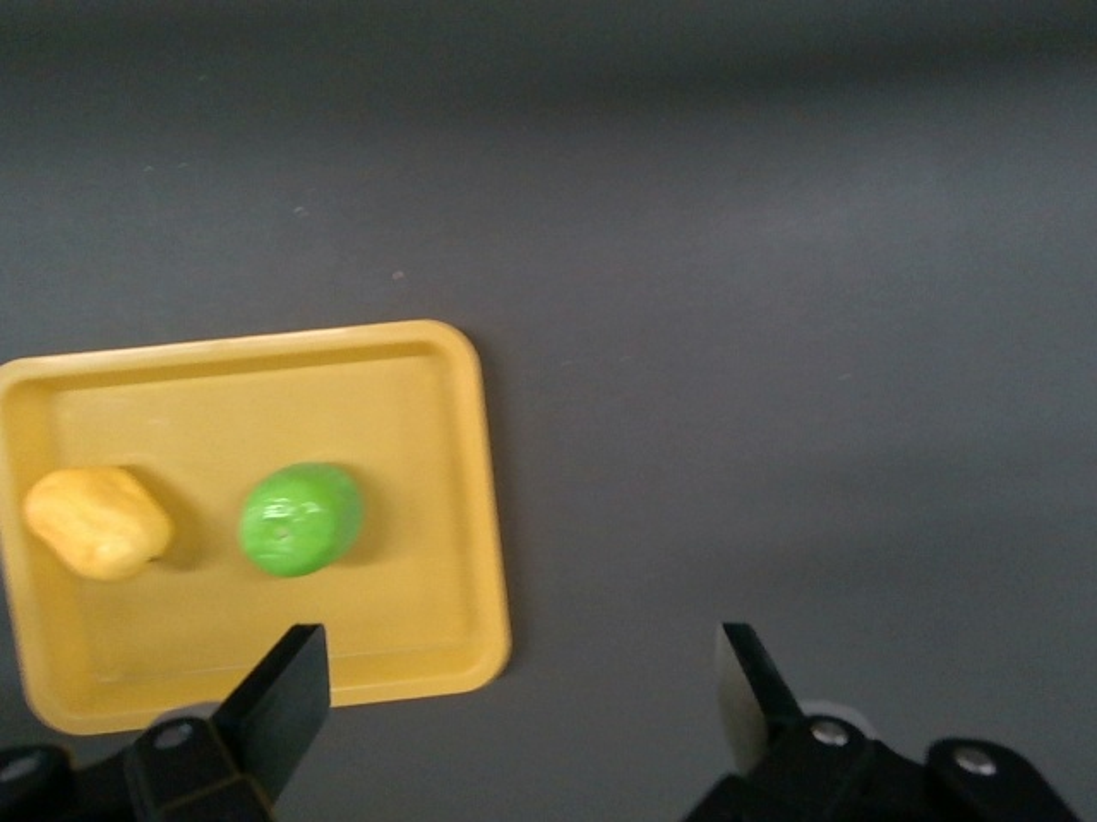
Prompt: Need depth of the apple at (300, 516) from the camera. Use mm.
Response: 417 millimeters

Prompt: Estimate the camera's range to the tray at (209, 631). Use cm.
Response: 47.7 centimeters

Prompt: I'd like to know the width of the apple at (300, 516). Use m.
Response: 0.076 meters

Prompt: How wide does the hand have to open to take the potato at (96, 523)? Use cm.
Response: 8.7 centimeters

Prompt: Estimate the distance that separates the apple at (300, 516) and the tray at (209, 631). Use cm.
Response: 14.2 centimeters

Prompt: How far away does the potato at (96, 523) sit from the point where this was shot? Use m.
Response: 0.418 meters

